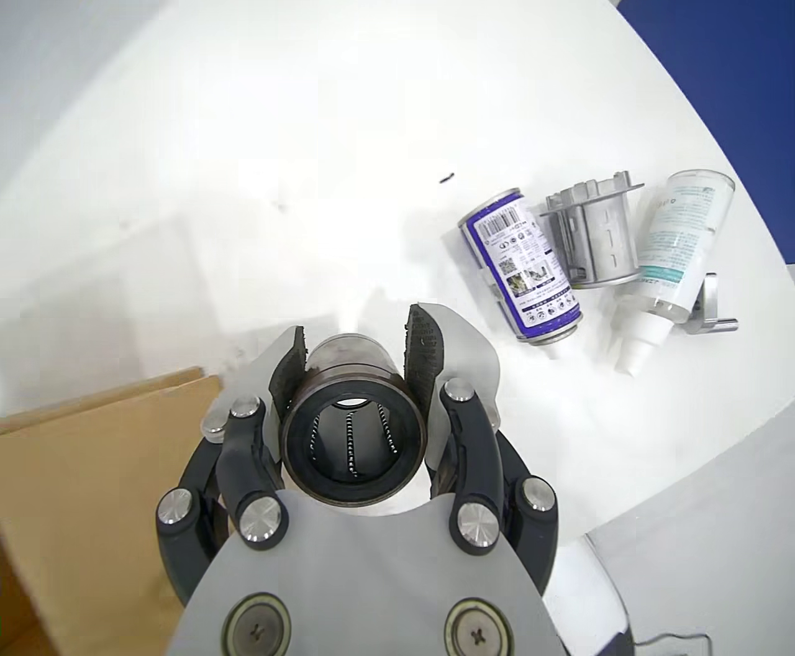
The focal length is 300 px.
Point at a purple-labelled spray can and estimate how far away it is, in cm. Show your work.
Position in the image: (520, 267)
Edges: (485, 202), (560, 339)
Size in the image = √((560 - 485)² + (339 - 202)²) = 156 px
True size ≈ 9.7 cm
Distance from the camera = focal length × true size / size in the image = 300 × 9.7 / 156 = 18.7 cm
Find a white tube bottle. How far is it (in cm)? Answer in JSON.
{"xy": [674, 241], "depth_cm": 17.2}
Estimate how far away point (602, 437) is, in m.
0.219
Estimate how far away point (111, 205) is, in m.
0.273
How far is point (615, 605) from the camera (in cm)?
57.9
